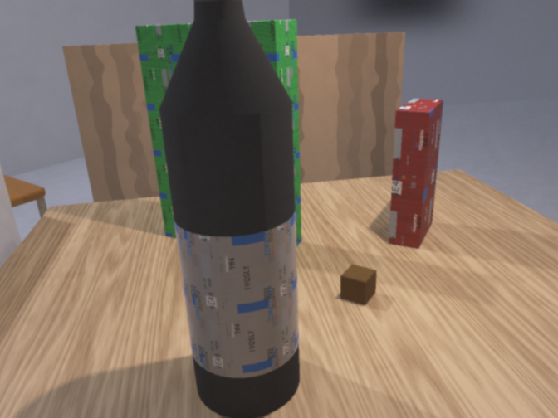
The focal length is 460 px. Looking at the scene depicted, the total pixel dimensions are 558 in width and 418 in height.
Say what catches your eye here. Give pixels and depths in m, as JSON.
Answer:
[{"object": "box", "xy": [414, 171], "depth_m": 0.571}, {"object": "cube", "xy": [358, 284], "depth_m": 0.486}, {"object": "bottle", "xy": [234, 213], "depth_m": 0.294}]

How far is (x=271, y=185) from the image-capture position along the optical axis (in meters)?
0.30

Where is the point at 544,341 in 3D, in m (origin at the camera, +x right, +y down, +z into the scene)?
(0.245, 0.122, 0.426)

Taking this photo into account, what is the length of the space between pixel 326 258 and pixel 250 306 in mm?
284

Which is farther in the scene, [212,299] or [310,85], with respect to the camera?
[310,85]

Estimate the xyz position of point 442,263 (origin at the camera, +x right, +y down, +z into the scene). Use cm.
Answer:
(20.2, 6.7, 56.8)

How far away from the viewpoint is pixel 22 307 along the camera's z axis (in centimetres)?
51.6

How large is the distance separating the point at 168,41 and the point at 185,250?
0.33 meters

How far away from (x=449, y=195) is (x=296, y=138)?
0.34 meters

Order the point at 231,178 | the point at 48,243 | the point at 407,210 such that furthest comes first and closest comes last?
the point at 48,243 → the point at 407,210 → the point at 231,178

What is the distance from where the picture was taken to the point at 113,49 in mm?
1030

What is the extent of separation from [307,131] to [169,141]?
90.1 cm

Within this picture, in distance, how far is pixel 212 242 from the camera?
303 millimetres

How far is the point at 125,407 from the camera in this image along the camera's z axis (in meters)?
0.37

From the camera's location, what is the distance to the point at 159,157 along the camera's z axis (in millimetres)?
626

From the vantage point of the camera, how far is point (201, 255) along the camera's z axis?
31.0 centimetres

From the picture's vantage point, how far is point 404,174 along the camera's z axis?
0.58 meters

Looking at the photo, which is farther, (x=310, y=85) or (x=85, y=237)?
(x=310, y=85)
